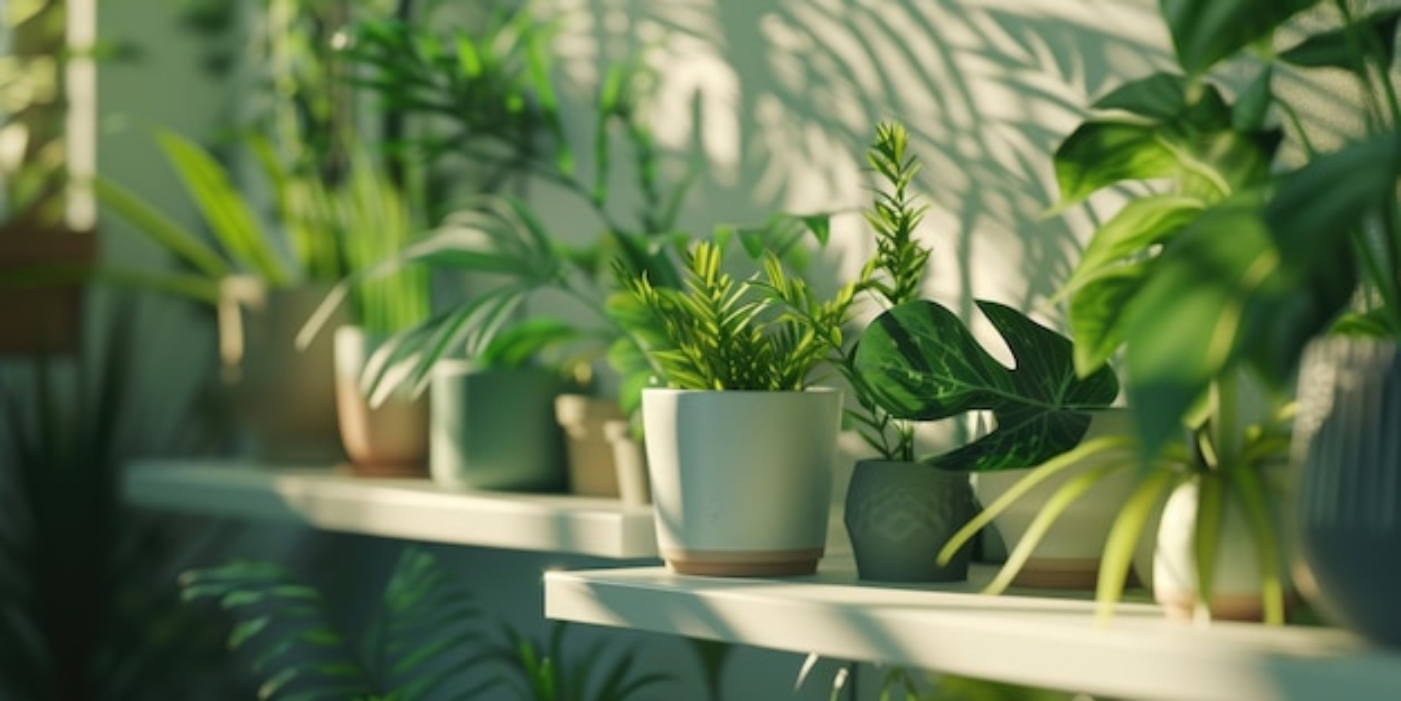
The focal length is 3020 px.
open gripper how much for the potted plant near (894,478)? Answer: 0.1 metres
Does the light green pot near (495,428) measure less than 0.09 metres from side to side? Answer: no
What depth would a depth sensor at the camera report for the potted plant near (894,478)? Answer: 2.2 metres
